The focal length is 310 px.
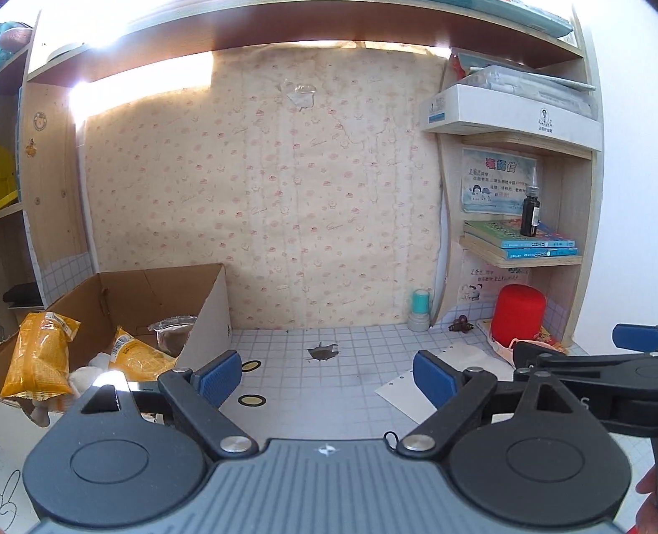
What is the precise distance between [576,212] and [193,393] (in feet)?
1.566

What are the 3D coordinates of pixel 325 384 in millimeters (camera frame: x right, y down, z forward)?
(-5, 142, 357)

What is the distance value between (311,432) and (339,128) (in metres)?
0.371

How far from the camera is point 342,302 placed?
0.478 meters

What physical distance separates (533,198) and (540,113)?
121mm

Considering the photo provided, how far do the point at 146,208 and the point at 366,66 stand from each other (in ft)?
1.237

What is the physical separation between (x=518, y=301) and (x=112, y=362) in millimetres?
485

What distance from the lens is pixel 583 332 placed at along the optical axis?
36.8cm

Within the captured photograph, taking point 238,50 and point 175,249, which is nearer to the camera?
point 238,50

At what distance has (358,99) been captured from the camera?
0.375 meters

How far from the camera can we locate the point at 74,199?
14.81 inches

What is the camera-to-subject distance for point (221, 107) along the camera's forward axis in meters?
0.370

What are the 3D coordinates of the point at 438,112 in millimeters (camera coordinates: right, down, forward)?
(120, -172, 297)

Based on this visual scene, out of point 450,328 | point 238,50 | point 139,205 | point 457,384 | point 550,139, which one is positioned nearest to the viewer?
point 457,384

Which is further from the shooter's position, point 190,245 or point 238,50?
point 190,245

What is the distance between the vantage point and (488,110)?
0.248 meters

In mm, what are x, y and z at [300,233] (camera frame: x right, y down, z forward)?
(-40, -47, 435)

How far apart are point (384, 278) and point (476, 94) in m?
0.296

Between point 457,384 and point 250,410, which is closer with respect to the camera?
point 457,384

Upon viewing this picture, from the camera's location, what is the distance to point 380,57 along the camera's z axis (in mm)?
353

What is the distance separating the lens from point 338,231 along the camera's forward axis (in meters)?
0.436

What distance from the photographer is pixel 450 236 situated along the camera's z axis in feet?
1.397

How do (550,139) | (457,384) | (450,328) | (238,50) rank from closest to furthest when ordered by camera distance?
(457,384), (550,139), (238,50), (450,328)
